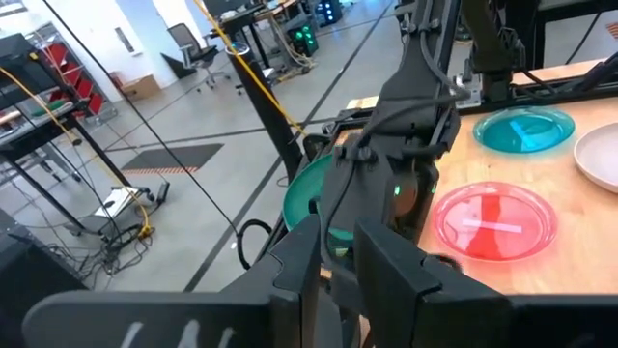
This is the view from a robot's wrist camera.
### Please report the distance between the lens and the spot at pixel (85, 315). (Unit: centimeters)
3.5 cm

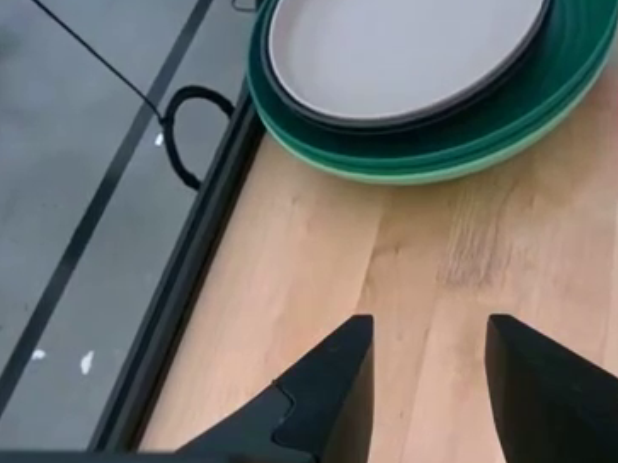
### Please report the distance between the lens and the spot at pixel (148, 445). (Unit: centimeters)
35.0 cm

